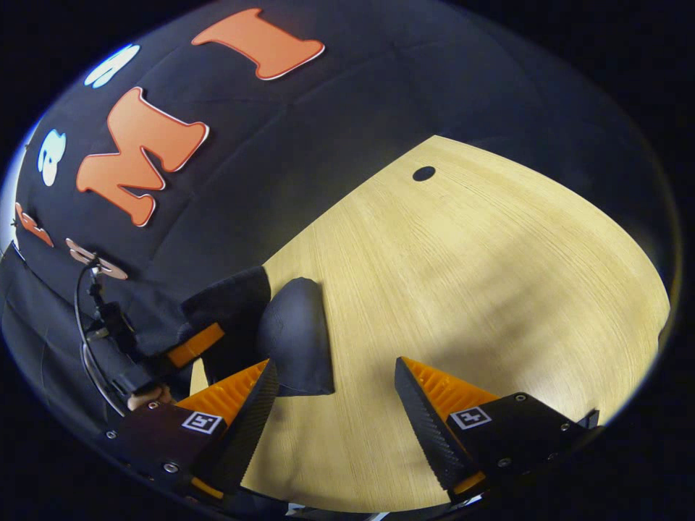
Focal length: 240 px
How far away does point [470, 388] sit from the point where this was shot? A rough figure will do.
0.09m
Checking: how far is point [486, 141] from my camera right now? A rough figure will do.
0.48m
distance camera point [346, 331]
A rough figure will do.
0.33m
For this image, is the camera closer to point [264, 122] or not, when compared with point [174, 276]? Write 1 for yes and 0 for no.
1
